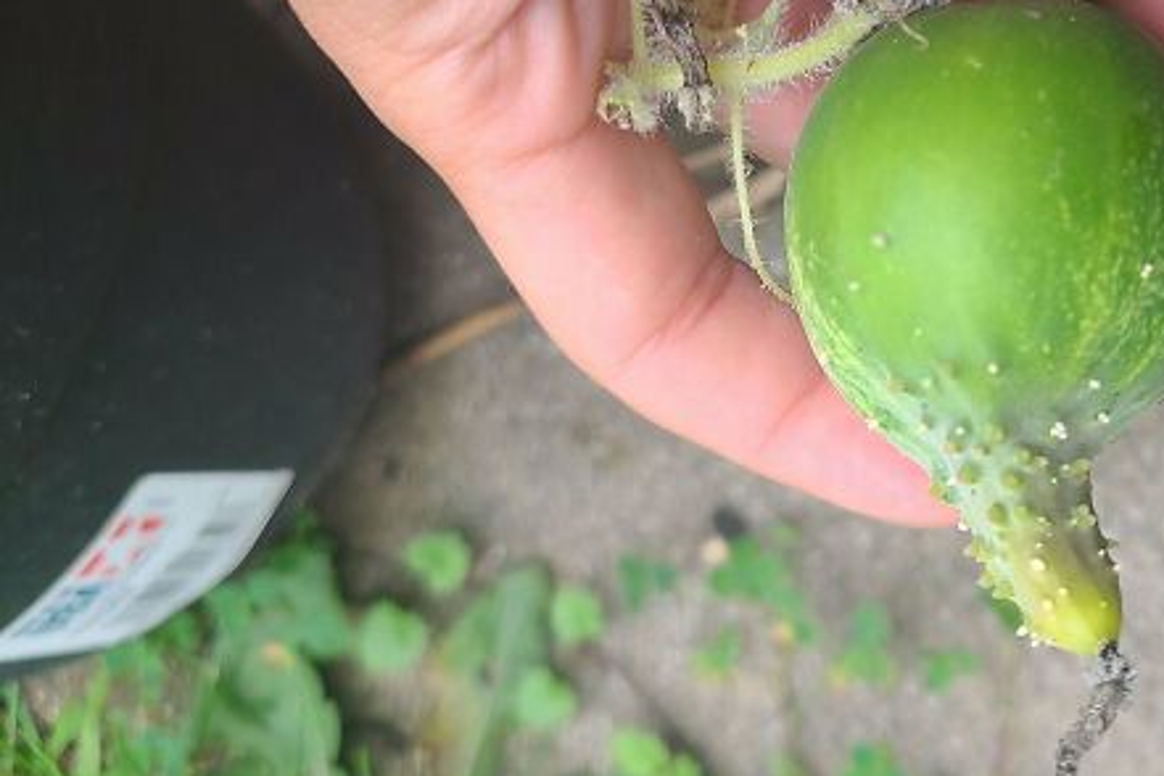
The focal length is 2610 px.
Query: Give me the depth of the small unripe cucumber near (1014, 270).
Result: Approximately 10.8 inches.
